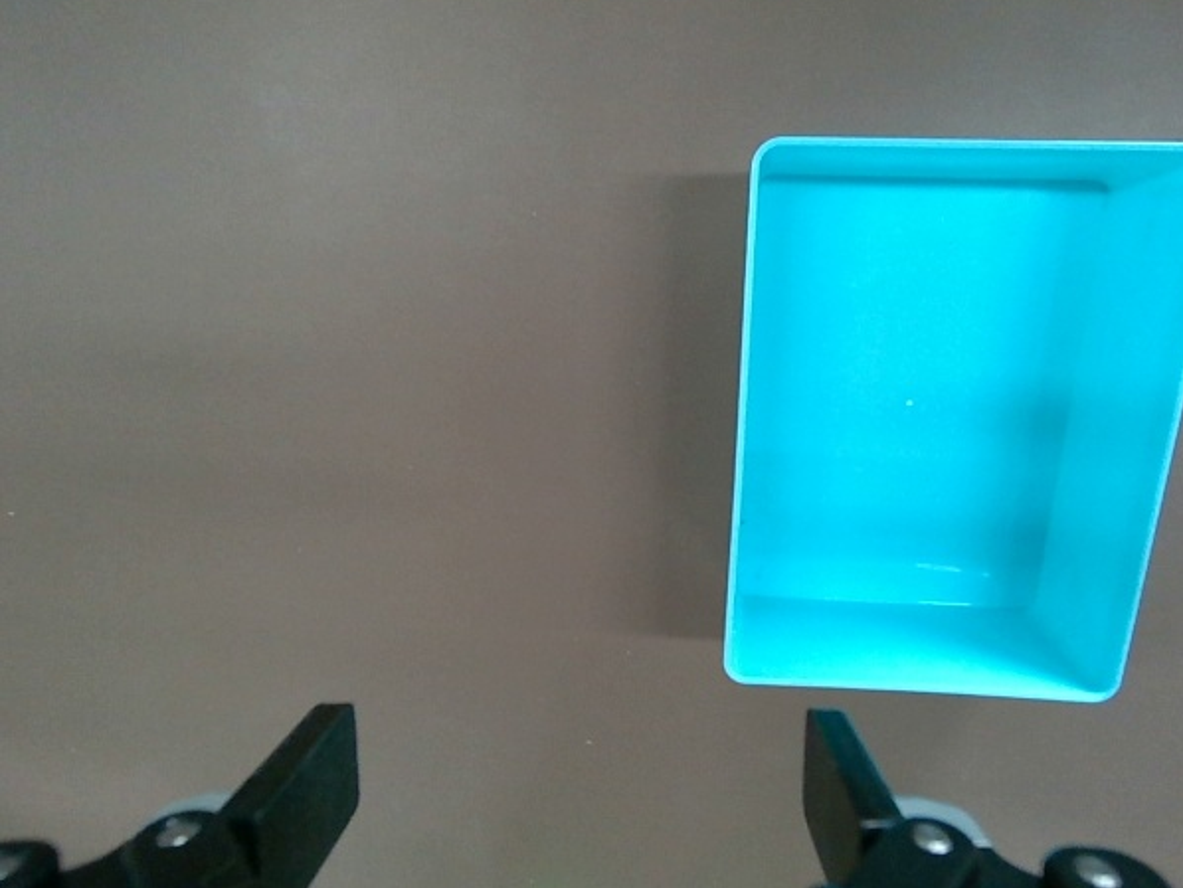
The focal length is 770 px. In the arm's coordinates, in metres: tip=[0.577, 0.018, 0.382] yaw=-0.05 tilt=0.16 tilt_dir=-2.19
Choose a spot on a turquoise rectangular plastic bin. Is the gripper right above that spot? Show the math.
Turquoise rectangular plastic bin: at (974, 315)
Spot straight below the gripper: (664, 396)
Offset right in the picture ≈ 0.205 m
Offset up in the picture ≈ 0.056 m
Picture right, in the arm's axes = (cos(yaw), sin(yaw)) = (cos(-0.05), sin(-0.05)) = (0.999, -0.050)
Picture up, in the arm's axes = (-sin(yaw), cos(yaw)) = (0.050, 0.999)
Move = offset right × picture right + offset up × picture up = 0.205 × (0.999, -0.050) + 0.056 × (0.050, 0.999) = (0.208, 0.046) m
New position = tip + move = (0.577, 0.018) + (0.208, 0.046) = (0.785, 0.064) m
Length of the move = √(0.208² + 0.046²) = 0.213 m
Lined up (within 0.02 m)? 0.213 ≥ 0.02, so no
